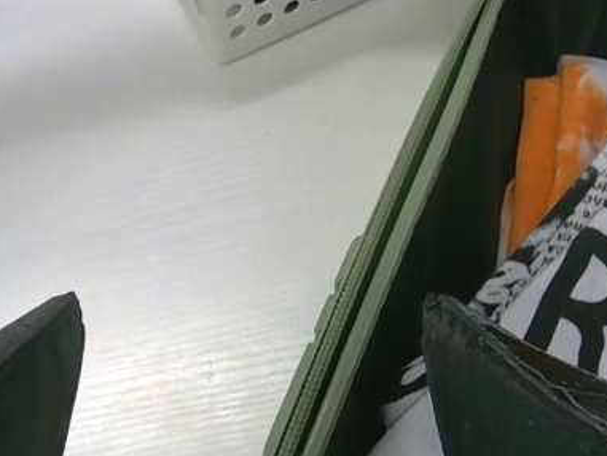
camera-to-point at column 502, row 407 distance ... 10.2 cm
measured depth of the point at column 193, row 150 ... 33.6 cm
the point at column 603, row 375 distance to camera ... 20.4 cm
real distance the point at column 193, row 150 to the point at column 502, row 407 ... 25.6 cm
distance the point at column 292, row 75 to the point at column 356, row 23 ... 4.6 cm
